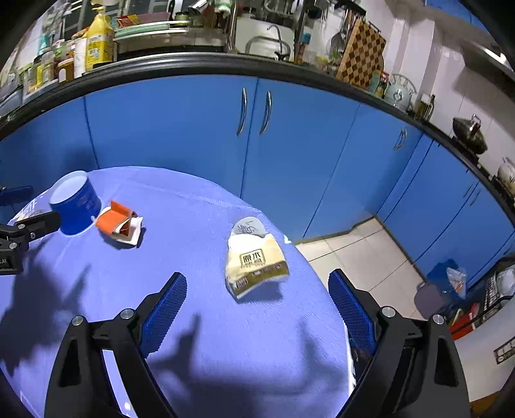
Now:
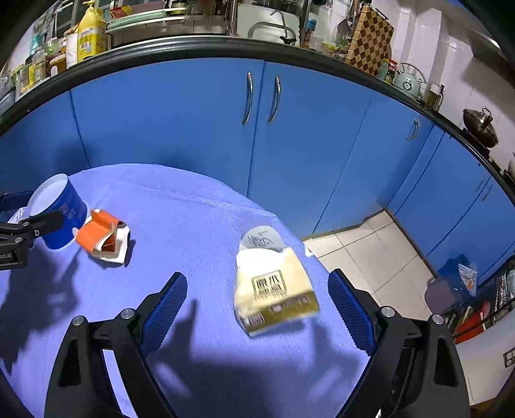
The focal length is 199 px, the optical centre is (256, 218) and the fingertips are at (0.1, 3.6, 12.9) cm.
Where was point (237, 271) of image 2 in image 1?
[229, 251]
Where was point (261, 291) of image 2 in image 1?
[246, 263]
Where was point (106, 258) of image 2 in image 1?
[122, 240]
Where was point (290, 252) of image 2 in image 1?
[270, 237]
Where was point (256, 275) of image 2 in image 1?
[243, 253]
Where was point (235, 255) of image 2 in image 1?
[227, 240]
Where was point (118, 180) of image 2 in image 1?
[127, 180]
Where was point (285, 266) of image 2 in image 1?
[265, 246]
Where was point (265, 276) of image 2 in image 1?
[250, 253]
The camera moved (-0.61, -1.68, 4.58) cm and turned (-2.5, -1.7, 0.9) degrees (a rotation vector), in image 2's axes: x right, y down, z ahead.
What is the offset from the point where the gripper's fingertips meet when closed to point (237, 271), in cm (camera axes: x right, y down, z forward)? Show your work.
Match in image 1: (229, 251)
Lens distortion: small
Without the rotation = (229, 251) rotated by (2.5, 1.7, -0.9) degrees = (236, 242)
Shift in y = 242 − 271 = -29 px
Pixels from centre = 242 − 218 = 24 px
Depth = (focal length × move down − pixels from centre × move ahead) / shift = (199 × (-1.68) − 24 × 4.58) / (-29) = (-334.32 − 109.92) / (-29) = -444.24 / (-29) = 15.3 cm
Right of the camera ≈ -1.5 cm
Down from the camera ≈ 4.3 cm
From the fingertips = (right, down, depth) − fingertips = (-1.5, 4.3, 15.3) − (0.1, 3.6, 12.9) = (-1.6, 0.7, 2.4) cm
Is that point where the fingertips would close? no
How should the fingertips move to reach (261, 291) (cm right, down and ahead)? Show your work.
Match in image 1: (246, 263)
Lens distortion: small
Without the rotation = (246, 263) rotated by (2.5, 1.7, -0.9) degrees = (253, 254)
Shift in y = 254 − 291 = -37 px
Pixels from centre = 254 − 218 = 36 px
Depth = (focal length × move down − pixels from centre × move ahead) / shift = (199 × (-1.68) − 36 × 4.58) / (-37) = (-334.32 − 164.88) / (-37) = -499.2 / (-37) = 13.5 cm
Right of the camera ≈ 0.3 cm
Down from the camera ≈ 5.2 cm
From the fingertips = (right, down, depth) − fingertips = (0.3, 5.2, 13.5) − (0.1, 3.6, 12.9) = (0.2, 1.6, 0.6) cm
Is that point where the fingertips would close? maybe
